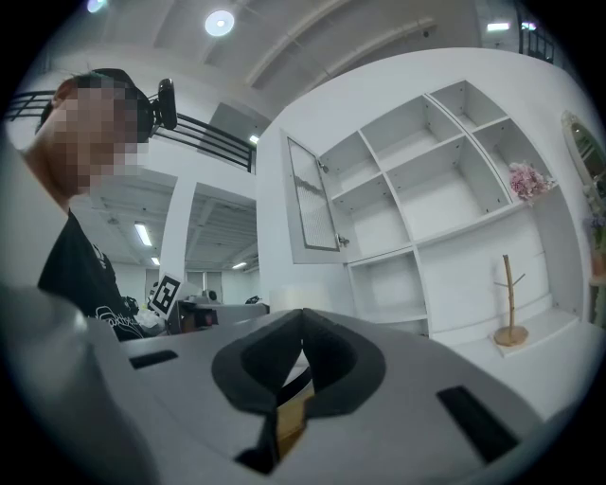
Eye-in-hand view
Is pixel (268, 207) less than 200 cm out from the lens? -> yes
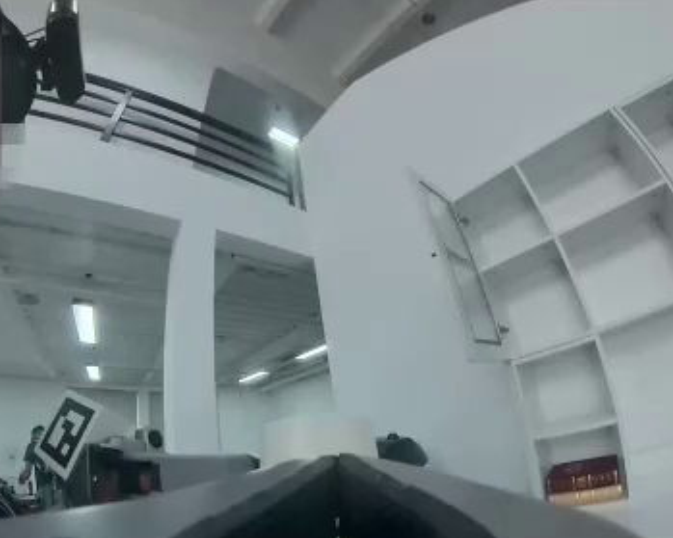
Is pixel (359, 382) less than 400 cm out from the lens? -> yes
